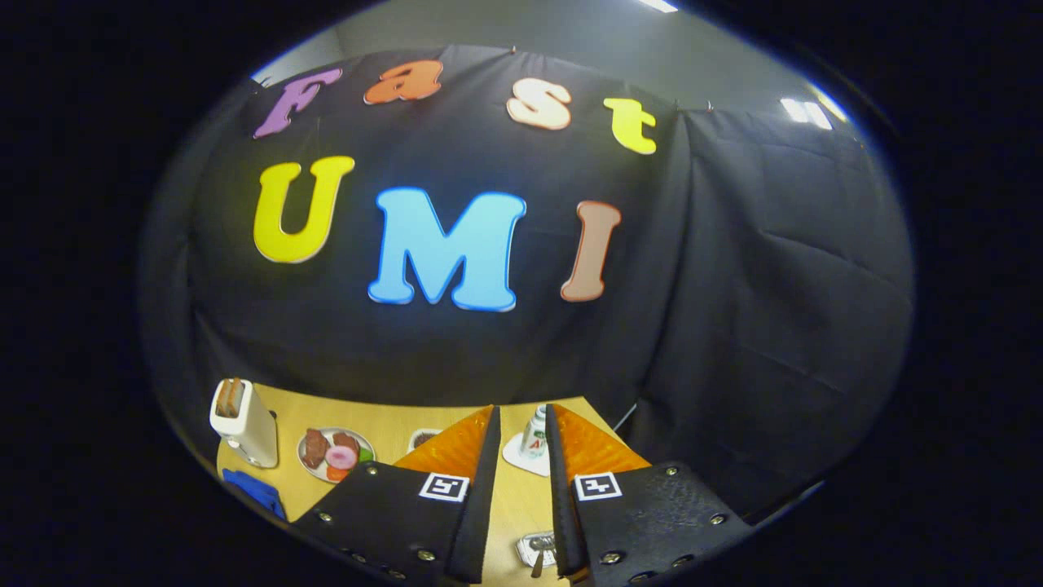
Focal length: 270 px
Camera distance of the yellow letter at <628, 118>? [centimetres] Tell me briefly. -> Looks like 61.5 centimeters.
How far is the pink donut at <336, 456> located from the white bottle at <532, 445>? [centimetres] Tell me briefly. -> approx 45.8 centimeters
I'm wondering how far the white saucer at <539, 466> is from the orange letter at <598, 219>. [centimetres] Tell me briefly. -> Around 75.3 centimeters.
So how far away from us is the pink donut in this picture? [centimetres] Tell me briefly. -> Estimated at 37.8 centimeters.
